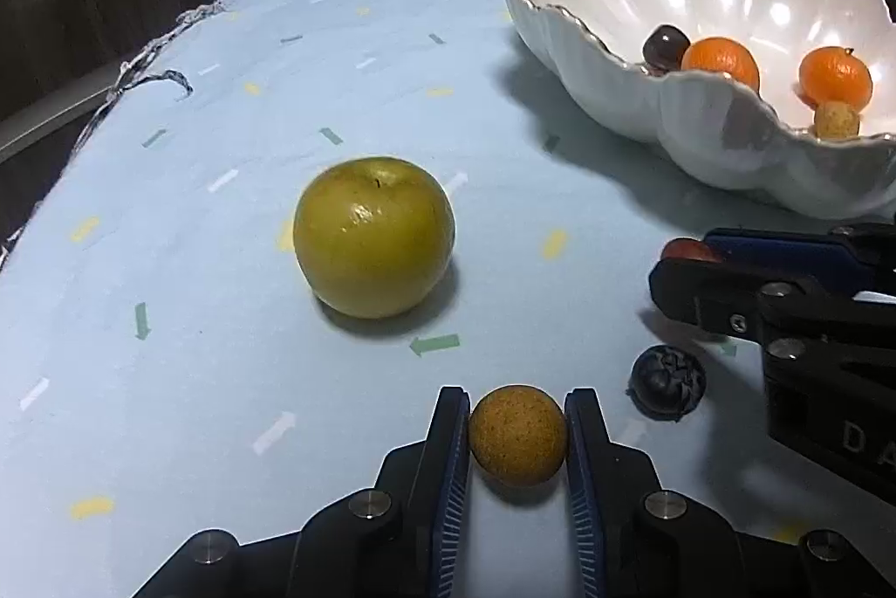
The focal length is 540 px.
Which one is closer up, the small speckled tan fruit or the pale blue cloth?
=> small speckled tan fruit
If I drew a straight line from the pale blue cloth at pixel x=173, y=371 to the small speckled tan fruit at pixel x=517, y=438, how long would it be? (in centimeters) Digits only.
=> 11.0
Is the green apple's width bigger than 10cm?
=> no
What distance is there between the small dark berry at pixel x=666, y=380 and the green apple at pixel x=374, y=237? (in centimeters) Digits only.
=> 8.7
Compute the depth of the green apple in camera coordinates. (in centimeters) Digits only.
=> 13.5
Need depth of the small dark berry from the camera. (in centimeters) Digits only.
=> 14.0
